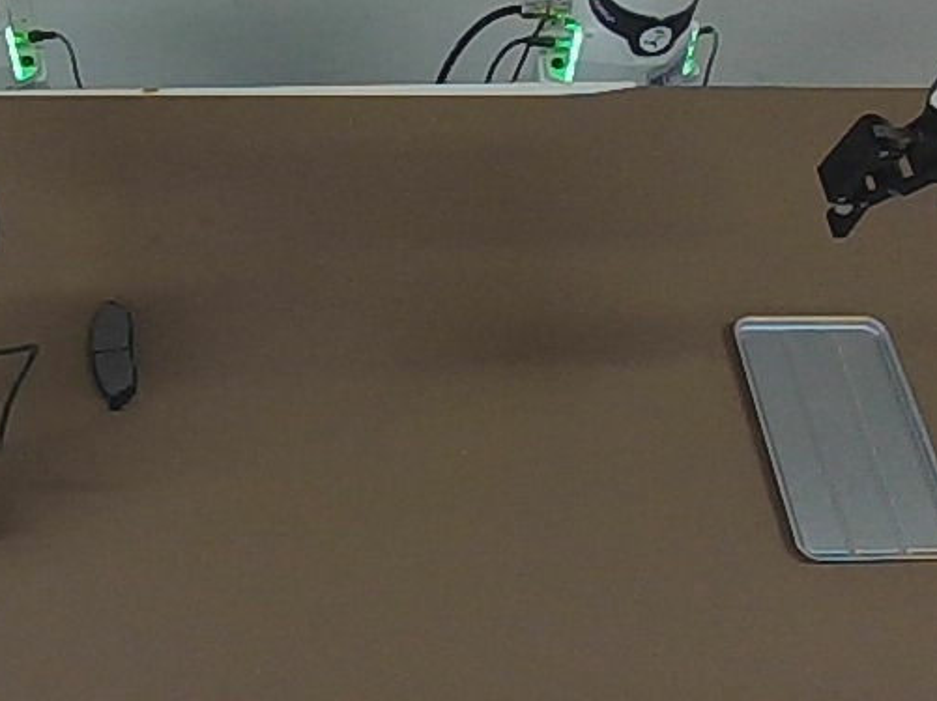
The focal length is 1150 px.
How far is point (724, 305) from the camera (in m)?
1.081
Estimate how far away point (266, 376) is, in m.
1.034
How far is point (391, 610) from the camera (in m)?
0.908
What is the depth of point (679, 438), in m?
1.003
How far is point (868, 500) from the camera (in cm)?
96.6
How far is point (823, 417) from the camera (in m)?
1.011
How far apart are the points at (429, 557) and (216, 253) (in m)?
0.366
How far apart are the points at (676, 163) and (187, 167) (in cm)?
50.4
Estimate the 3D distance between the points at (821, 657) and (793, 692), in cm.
3.8
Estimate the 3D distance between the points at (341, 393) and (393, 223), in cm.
20.6
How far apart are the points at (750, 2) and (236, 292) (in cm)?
132.2
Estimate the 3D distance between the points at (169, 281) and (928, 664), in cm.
71.6
